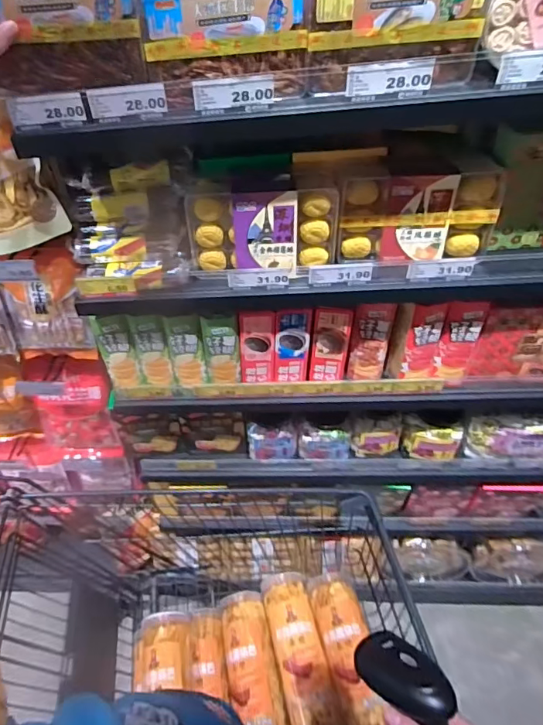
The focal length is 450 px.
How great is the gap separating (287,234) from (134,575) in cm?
104.6

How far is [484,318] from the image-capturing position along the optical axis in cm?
81.3

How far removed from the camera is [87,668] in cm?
97.5

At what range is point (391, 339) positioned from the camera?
872 millimetres

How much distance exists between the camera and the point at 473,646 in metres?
1.654

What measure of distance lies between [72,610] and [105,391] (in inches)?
16.82

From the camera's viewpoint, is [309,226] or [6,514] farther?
[6,514]

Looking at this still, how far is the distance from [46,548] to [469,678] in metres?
1.297

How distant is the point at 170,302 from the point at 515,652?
151.1cm

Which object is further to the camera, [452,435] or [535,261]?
[452,435]

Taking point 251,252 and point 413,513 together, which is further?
point 413,513

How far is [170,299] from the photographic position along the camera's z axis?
0.711 m

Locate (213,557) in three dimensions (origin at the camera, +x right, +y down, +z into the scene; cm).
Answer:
(-16.9, 49.6, 134.2)

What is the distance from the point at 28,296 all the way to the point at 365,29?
66.5 cm

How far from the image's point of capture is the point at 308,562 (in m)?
1.378

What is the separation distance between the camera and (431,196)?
640 millimetres

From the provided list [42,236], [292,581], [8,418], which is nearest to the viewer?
[42,236]

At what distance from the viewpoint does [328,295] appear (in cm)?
73.0

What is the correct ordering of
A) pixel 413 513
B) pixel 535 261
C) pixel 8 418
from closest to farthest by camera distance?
pixel 535 261 < pixel 8 418 < pixel 413 513

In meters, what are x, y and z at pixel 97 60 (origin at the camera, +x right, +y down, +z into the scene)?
(-0.195, -0.341, 0.433)

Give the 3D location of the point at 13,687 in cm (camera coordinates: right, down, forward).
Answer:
(-45.6, 54.7, 86.9)

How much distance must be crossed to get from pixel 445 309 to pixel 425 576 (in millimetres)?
1001

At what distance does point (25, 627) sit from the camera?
92.6 cm
